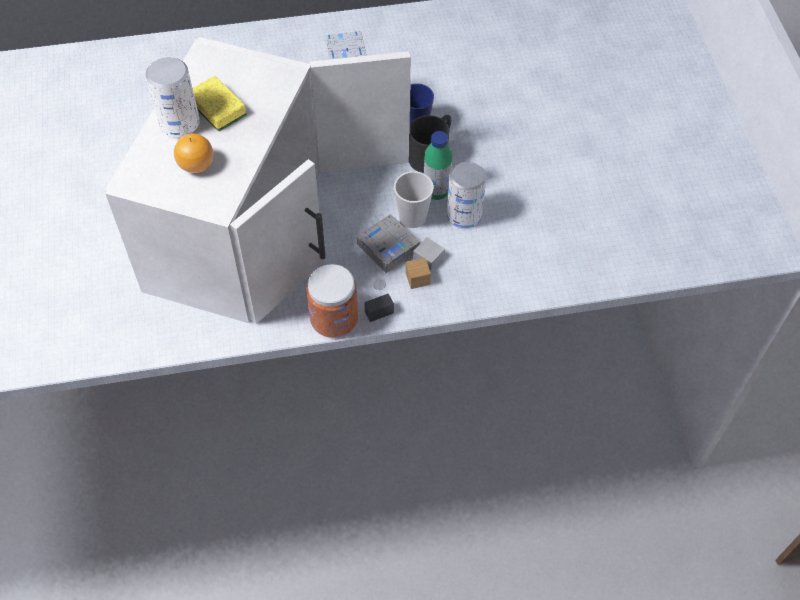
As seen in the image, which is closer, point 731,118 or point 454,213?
point 454,213

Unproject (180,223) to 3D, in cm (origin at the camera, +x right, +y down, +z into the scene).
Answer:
(-34.5, -12.0, 166.4)

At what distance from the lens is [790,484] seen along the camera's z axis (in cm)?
267.2

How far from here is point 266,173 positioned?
2.037 metres

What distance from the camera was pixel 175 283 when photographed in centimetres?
183.5

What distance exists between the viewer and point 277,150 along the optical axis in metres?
2.024

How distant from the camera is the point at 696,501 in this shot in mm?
2646

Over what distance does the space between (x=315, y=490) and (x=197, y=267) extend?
1045 mm

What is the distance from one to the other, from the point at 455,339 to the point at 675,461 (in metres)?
0.657

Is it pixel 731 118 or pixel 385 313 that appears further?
pixel 731 118

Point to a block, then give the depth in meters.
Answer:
(429, 252), 1.925 meters

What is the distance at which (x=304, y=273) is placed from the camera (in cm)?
189.9

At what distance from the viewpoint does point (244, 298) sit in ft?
5.929

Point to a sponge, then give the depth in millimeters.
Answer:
(218,103), 1729 millimeters

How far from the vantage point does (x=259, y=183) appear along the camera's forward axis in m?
2.024

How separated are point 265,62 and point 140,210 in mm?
352

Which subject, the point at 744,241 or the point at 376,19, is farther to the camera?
the point at 376,19

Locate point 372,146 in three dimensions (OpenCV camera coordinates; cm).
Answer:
(-5.2, -29.1, 200.9)

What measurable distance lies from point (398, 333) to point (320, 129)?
0.407m
